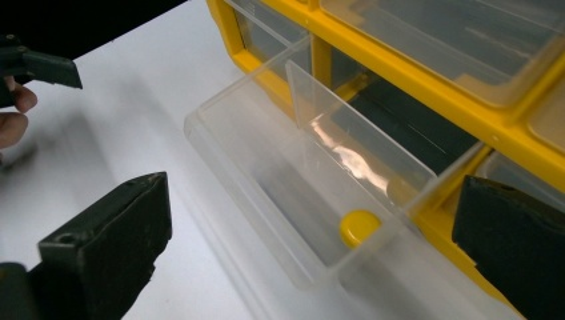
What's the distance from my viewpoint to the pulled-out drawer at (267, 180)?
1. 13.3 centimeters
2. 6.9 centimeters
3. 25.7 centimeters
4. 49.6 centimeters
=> 3.
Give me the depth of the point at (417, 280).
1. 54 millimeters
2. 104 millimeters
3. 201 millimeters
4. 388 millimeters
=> 3.
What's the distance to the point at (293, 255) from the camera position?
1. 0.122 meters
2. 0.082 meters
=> 1.
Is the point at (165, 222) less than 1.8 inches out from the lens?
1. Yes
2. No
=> 2.
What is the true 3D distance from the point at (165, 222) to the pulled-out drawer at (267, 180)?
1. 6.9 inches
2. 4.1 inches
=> 1.
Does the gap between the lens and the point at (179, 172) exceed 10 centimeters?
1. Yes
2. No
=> 1.
